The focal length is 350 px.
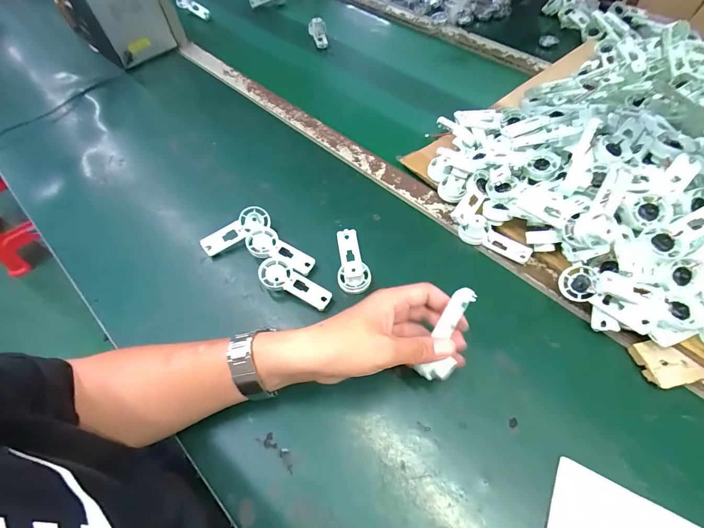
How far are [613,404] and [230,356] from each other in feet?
1.251

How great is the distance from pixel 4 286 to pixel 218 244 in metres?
1.286

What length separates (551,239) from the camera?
41.4 centimetres

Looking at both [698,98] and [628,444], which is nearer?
[628,444]

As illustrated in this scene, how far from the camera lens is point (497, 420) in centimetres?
35.0

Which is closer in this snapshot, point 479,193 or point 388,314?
point 388,314

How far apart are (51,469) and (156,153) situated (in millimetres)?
537

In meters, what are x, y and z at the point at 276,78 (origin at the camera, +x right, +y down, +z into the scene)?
(-0.171, -0.423, 0.797)

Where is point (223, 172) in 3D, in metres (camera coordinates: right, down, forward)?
(-0.213, -0.152, 0.580)

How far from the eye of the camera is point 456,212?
450 mm

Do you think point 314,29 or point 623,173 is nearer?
point 623,173

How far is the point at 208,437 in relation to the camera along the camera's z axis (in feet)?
1.148

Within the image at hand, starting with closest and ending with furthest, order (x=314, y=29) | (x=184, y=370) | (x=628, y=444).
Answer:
(x=184, y=370) < (x=628, y=444) < (x=314, y=29)

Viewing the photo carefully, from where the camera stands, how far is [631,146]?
0.429 m

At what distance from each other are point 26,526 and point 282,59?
792 millimetres

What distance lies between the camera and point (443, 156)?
1.653 feet

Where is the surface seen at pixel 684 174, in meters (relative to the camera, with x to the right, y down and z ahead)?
(0.355, -0.096, 0.374)

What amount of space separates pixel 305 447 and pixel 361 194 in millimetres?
334

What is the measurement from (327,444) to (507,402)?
187mm

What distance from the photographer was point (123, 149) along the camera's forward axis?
2.186 feet

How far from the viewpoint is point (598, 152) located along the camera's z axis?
42.3 cm

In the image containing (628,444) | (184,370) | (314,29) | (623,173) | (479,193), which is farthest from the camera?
(314,29)

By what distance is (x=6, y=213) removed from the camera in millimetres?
1422
